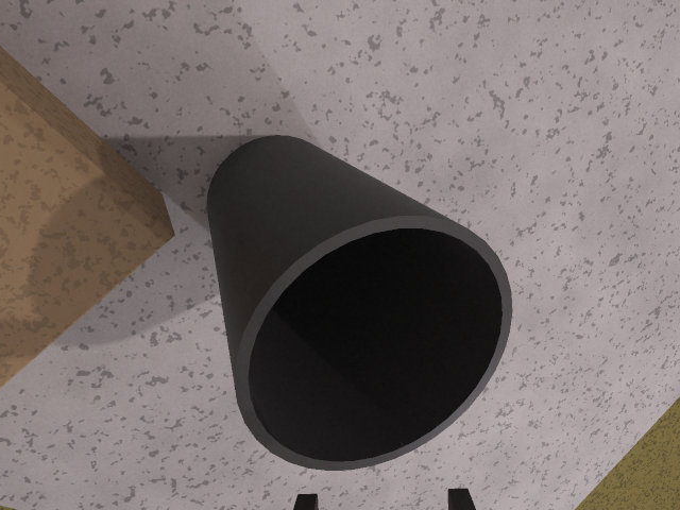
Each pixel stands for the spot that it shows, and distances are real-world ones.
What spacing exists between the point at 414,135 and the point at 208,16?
86 mm

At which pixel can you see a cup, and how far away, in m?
(354, 312), 0.207 m

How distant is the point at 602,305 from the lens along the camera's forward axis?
1.058 feet

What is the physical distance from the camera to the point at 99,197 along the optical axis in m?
0.174

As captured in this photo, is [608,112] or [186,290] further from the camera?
[608,112]

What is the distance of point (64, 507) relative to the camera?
0.259 meters

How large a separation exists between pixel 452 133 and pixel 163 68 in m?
0.110

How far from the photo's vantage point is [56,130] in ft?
0.539

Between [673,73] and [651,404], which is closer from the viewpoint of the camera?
[673,73]

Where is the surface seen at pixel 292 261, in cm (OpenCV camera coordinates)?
(-1.0, 0.1, 12.9)

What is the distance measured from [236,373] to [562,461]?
0.301 m

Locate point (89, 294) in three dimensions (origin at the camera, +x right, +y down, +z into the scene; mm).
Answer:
(-72, 12, 185)

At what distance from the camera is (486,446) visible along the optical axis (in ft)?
1.114

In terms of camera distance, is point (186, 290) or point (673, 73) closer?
point (186, 290)

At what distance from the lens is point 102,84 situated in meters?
0.195

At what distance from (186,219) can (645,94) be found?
0.204 m

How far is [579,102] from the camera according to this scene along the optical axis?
25.9cm

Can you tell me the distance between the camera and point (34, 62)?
0.186m
